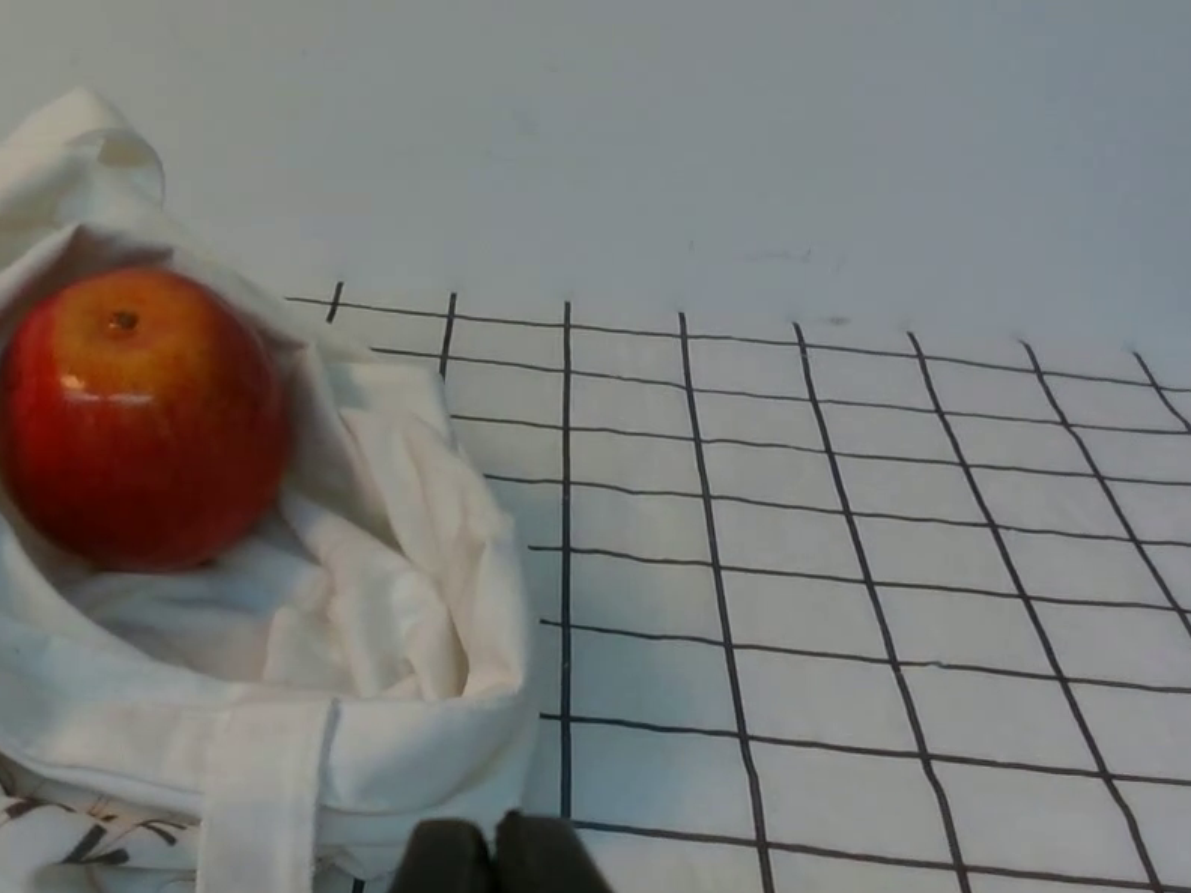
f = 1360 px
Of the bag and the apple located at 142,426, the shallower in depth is the bag.
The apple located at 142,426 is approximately 84 millimetres in width.
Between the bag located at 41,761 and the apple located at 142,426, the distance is 110 millimetres.
